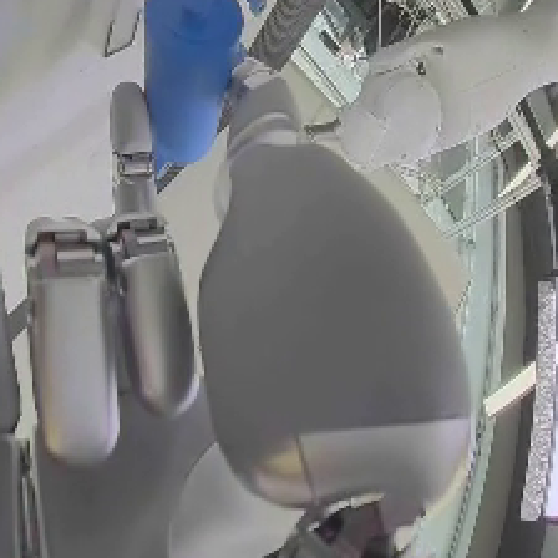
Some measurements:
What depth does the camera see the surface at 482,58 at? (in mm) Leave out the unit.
312
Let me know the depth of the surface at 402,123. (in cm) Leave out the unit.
32.0
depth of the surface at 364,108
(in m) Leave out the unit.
0.327
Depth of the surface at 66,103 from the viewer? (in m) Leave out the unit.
0.136
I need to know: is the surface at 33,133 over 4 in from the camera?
yes
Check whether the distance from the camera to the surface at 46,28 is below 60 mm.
no
